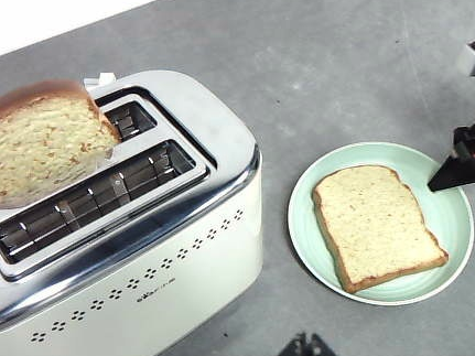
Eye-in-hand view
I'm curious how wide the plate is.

Roughly 0.212 m

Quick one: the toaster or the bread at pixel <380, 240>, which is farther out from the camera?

The bread

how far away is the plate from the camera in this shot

Roughly 0.595 m

